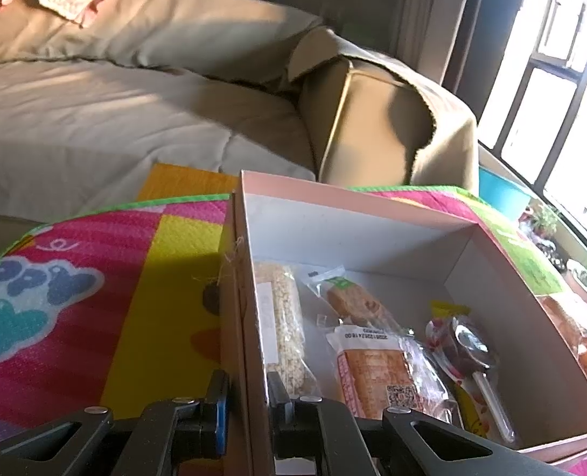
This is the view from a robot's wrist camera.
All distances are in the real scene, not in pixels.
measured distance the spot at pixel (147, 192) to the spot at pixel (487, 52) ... 1.031 m
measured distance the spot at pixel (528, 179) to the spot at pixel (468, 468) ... 3.361 m
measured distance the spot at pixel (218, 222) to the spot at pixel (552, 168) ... 3.046 m
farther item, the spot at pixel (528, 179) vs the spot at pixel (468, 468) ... the spot at pixel (528, 179)
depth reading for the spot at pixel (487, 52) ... 0.953 m
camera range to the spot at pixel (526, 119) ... 2.859 m
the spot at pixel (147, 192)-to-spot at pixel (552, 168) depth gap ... 2.194 m
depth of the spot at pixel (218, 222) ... 0.320 m
